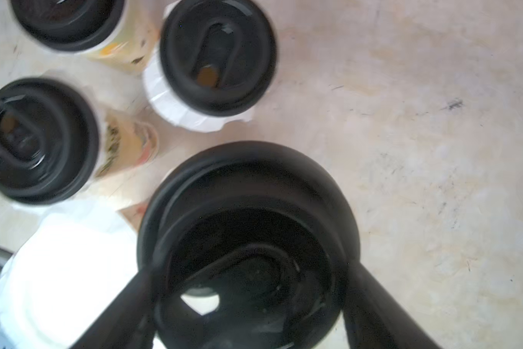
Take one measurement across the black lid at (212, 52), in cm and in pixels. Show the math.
Physical size ≈ 8.4 cm
Edges: (160, 52), (276, 52)
Size in pixels = 276 − 160 = 116 px
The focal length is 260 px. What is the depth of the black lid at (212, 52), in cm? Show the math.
Distance = focal length × physical size / size in pixels = 260 × 8.4 / 116 = 18.8 cm
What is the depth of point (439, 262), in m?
0.36
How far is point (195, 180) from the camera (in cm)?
9.5
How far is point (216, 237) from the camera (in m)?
0.09
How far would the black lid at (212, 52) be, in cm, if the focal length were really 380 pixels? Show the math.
Distance = focal length × physical size / size in pixels = 380 × 8.4 / 116 = 27.5 cm
